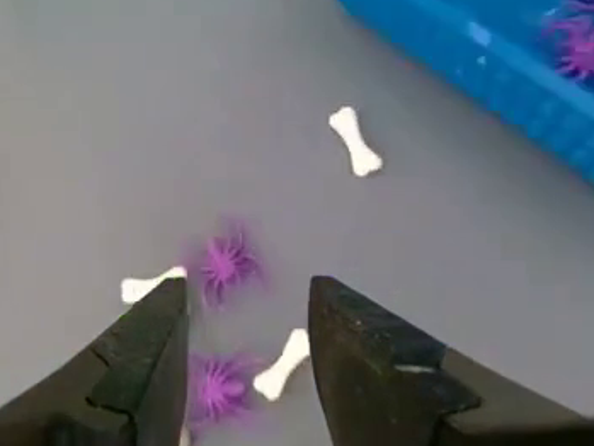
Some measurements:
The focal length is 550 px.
Query: Compute the depth of the point at (82, 242) in camera coordinates.
A) 21.0 centimetres B) 37.8 centimetres
Result: A
Query: What's the camera's distance to the point at (63, 310)?
A) 33.9 centimetres B) 56.1 centimetres C) 20.5 centimetres D) 92.7 centimetres
Result: C
Query: distance camera the point at (409, 29)
A) 17.6 centimetres B) 29.2 centimetres
Result: A
Query: Pick the farther one: the point at (434, 99) or the point at (370, 344).
A) the point at (370, 344) B) the point at (434, 99)
Result: B
Query: The point at (62, 55) closer than 40 centimetres to the lens?
A) No B) Yes
Result: B
